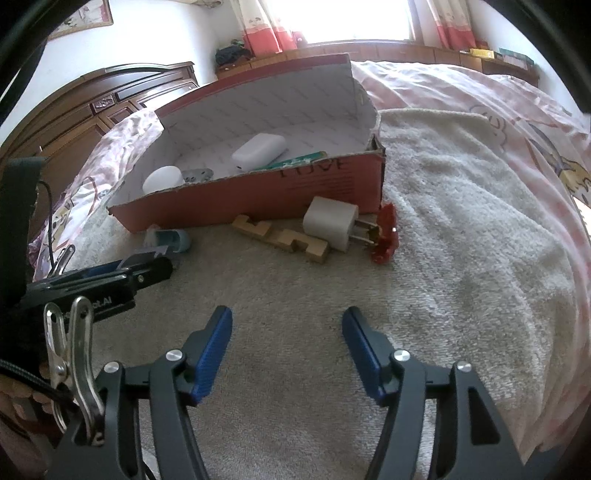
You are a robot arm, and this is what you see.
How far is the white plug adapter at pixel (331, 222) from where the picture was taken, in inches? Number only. 5.1
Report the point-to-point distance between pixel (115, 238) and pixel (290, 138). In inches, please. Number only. 10.3
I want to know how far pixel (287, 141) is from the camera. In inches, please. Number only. 9.3
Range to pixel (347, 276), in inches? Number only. 5.3
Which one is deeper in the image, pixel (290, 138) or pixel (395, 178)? pixel (290, 138)
